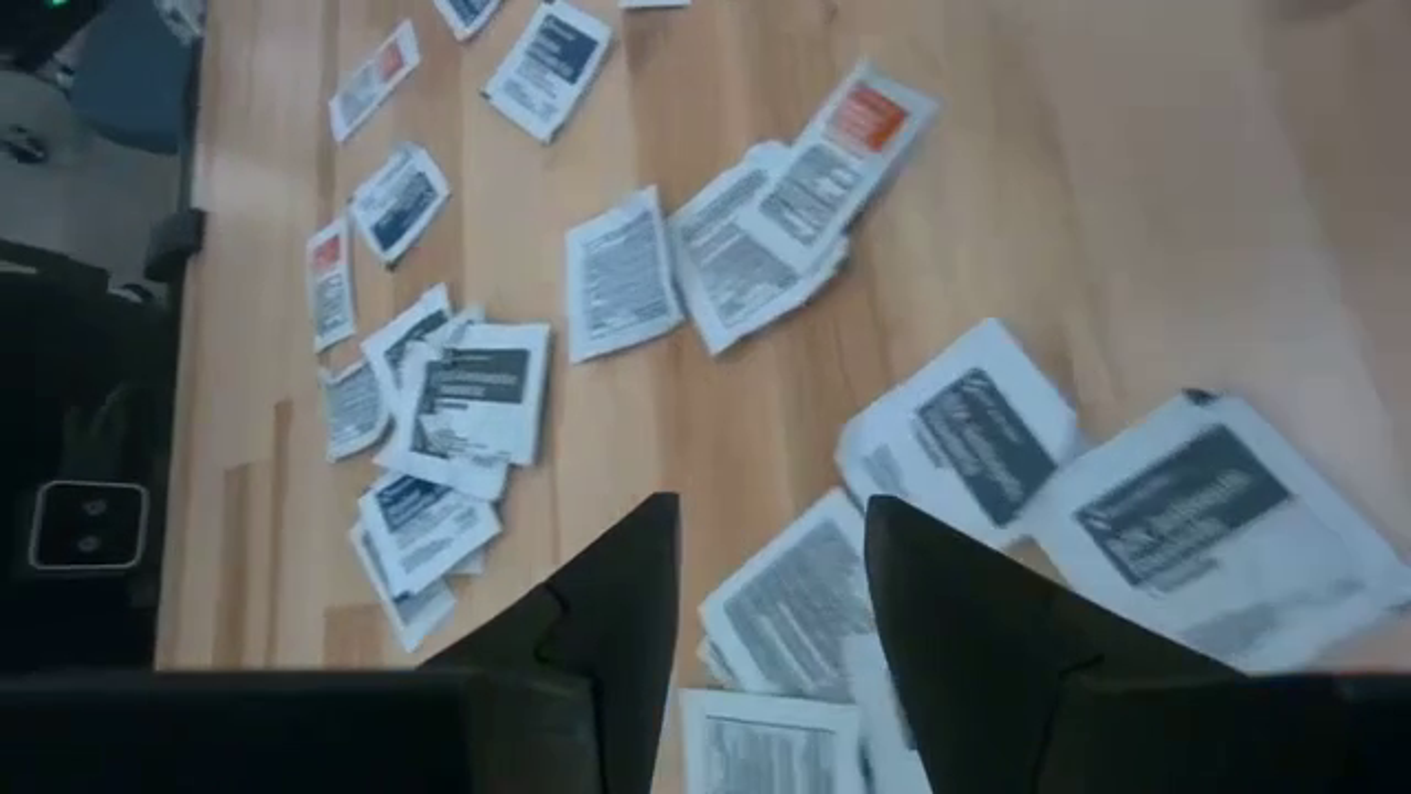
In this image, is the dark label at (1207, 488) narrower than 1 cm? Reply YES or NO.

NO

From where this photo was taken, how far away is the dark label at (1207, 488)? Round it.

15 cm

